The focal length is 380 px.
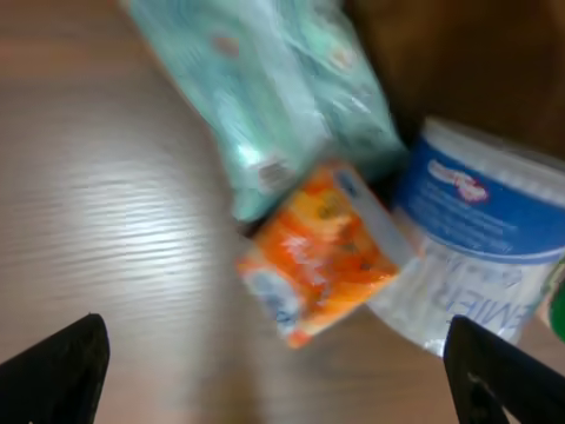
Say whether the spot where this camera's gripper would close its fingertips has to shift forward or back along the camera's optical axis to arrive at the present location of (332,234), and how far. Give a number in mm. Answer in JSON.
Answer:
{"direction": "forward", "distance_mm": 60}

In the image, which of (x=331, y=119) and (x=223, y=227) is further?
(x=223, y=227)

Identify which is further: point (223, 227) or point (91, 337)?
point (223, 227)

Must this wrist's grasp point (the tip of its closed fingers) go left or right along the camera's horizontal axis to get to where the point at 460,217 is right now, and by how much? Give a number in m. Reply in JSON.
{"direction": "right", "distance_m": 0.070}

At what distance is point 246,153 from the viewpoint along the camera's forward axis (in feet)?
0.518

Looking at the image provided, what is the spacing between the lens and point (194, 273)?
21.1cm

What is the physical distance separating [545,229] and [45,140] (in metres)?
0.203

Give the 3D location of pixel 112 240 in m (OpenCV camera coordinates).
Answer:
(-0.087, 0.015, 0.193)

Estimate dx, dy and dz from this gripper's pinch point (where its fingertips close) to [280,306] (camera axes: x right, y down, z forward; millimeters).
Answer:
(2, 9, 82)

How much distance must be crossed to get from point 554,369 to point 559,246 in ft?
0.816

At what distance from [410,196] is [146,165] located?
0.119 meters

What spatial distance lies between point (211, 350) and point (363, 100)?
6.98 inches

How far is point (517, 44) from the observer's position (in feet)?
0.589

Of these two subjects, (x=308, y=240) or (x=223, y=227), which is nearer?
(x=308, y=240)

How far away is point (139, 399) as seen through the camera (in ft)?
0.832

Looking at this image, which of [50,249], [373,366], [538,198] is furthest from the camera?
[373,366]

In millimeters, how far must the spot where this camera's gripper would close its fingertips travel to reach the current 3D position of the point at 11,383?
54

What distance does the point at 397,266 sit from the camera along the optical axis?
0.486ft

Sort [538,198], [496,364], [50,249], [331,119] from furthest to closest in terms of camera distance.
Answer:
[50,249] > [331,119] > [538,198] > [496,364]

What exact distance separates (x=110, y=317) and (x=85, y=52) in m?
0.142

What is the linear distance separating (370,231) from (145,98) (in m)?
0.110

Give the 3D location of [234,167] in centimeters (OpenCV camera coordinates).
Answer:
(-2.1, -1.9, 16.4)

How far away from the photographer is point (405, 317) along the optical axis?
166mm

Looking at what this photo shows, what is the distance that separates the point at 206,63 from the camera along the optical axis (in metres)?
0.140

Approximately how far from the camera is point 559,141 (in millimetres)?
210

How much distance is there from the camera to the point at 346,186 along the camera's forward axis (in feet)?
0.514

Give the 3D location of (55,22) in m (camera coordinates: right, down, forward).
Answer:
(-0.087, -0.073, 0.143)
